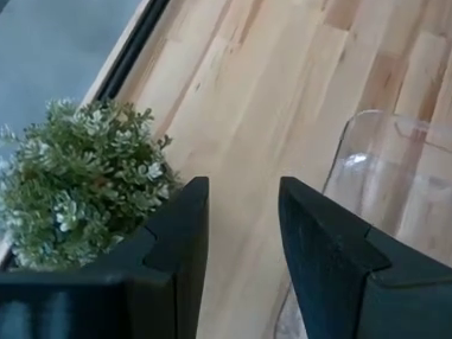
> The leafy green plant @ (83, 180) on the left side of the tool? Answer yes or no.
Yes.
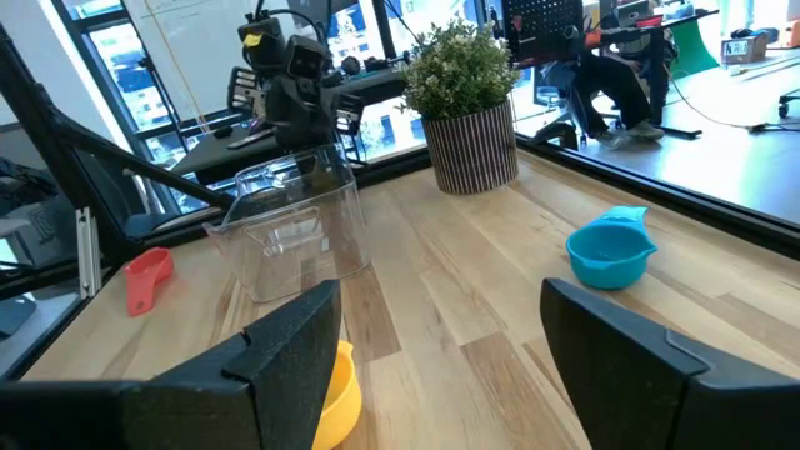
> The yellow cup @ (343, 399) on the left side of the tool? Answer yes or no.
Yes.
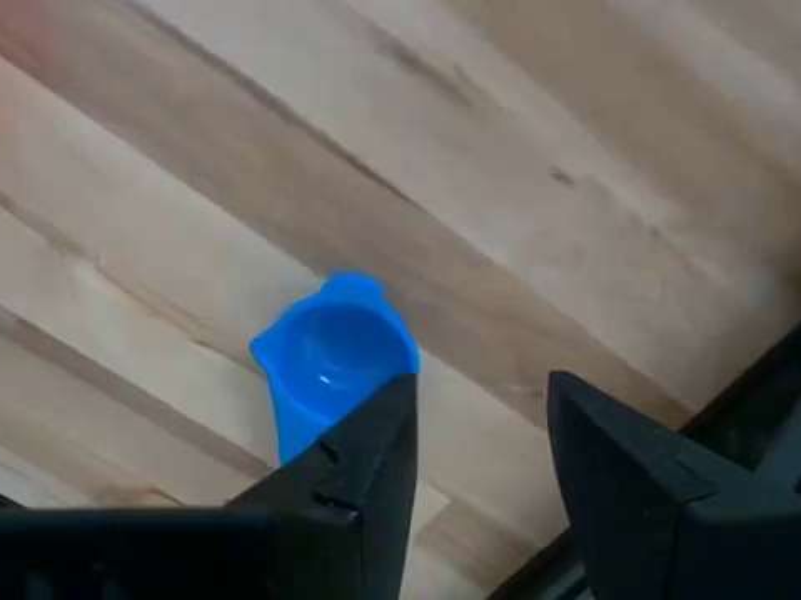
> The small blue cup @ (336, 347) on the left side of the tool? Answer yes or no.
Yes.
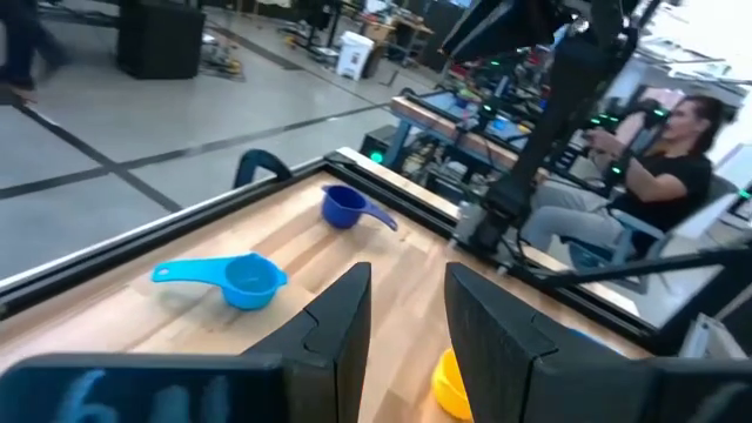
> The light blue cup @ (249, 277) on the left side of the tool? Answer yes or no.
Yes.
